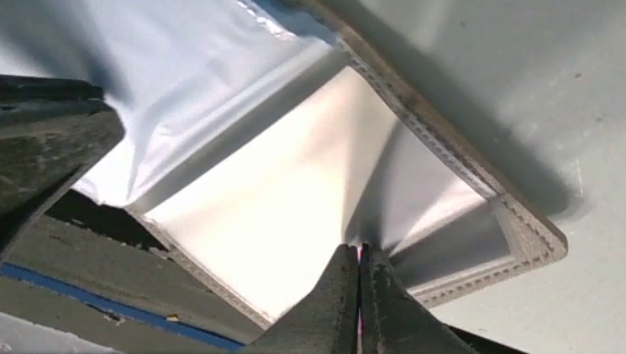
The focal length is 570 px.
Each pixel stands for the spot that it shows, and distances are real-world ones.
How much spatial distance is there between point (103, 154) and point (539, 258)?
0.364 feet

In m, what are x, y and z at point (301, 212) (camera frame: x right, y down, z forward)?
(-0.003, 0.009, 0.150)

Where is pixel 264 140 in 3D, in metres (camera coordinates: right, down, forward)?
(-0.011, -0.008, 0.133)

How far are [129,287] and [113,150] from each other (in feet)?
0.340

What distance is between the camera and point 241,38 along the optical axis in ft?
0.363

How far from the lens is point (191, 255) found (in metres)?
0.177

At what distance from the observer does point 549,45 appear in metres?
0.099

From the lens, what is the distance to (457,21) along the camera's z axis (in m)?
0.101

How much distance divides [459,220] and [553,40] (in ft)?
0.170

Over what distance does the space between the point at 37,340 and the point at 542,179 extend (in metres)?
0.288

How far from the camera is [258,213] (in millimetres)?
155

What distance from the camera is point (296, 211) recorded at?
0.150 meters

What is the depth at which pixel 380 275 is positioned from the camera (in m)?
0.117

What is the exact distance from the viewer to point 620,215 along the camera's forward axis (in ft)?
0.420

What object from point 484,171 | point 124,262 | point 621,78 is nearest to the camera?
point 621,78

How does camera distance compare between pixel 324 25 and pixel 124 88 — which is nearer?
pixel 324 25

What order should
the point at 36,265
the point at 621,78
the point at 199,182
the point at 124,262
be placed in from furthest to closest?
the point at 36,265
the point at 124,262
the point at 199,182
the point at 621,78

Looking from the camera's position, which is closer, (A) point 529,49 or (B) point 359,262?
(A) point 529,49

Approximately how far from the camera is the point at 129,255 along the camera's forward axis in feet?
0.687

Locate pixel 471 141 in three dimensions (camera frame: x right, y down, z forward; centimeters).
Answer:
(3.5, -0.8, 12.3)

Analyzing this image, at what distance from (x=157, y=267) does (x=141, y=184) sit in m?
0.065

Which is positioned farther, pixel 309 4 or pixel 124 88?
pixel 124 88
